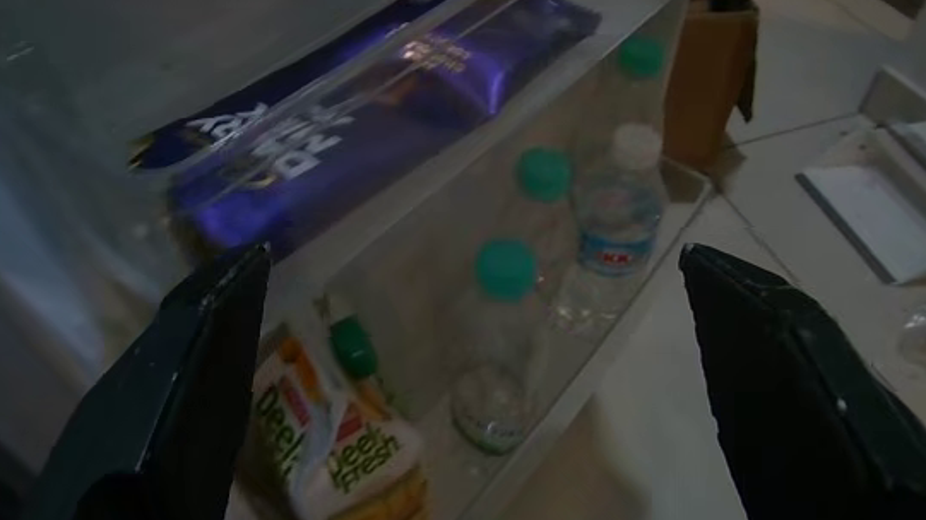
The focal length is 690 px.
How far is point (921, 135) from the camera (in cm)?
102.5
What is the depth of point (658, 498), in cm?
78.6
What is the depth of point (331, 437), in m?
0.30
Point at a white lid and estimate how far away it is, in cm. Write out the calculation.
Location: (635, 141)
Edge pixels: (611, 147), (661, 147)
Span in pixels = 661 - 611 = 50 px
True span ≈ 3.1 cm
Depth = focal length × true span / span in pixels = 690 × 3.1 / 50 = 42.8 cm
